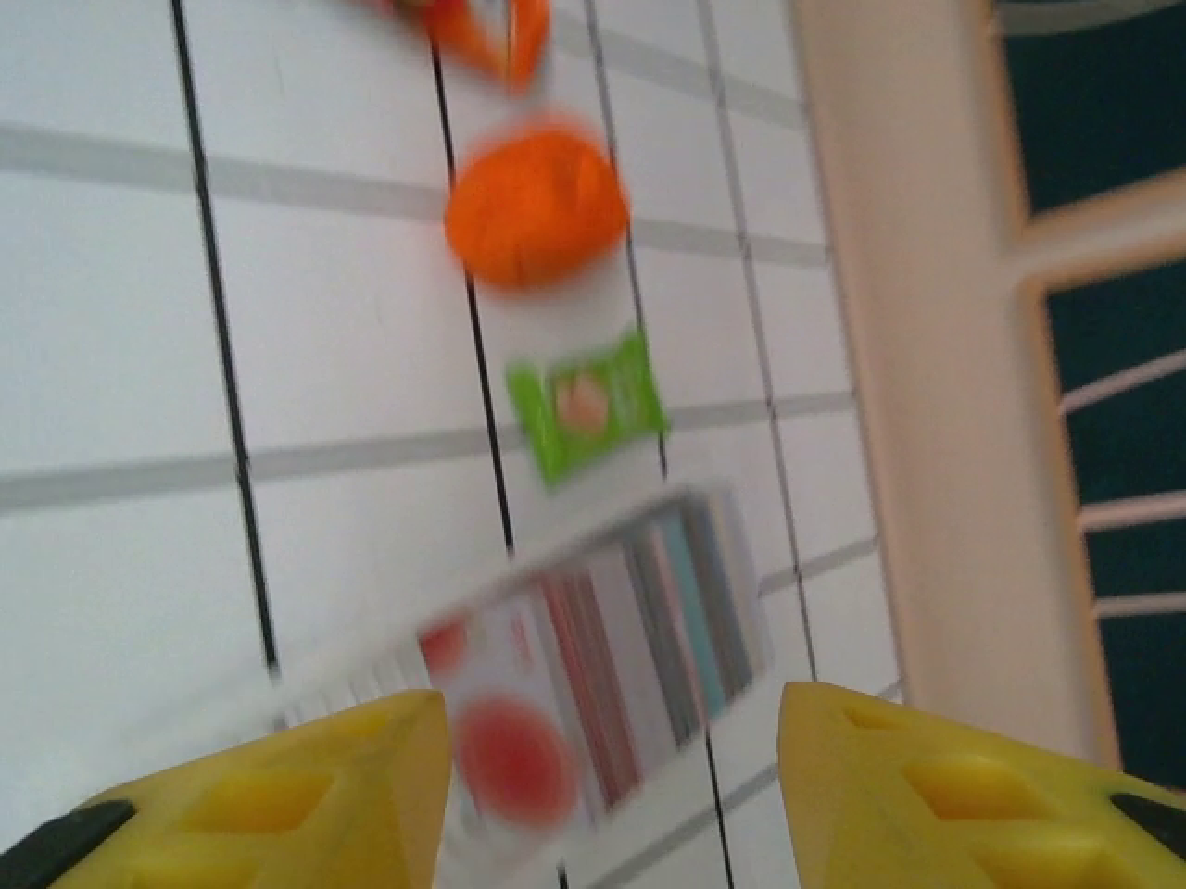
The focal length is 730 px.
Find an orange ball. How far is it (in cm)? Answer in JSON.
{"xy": [534, 204], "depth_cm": 27.3}
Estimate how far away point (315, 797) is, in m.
0.066
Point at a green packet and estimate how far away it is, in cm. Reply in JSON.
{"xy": [586, 404], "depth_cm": 32.3}
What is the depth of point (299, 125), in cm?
26.7
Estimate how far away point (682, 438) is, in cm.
38.4
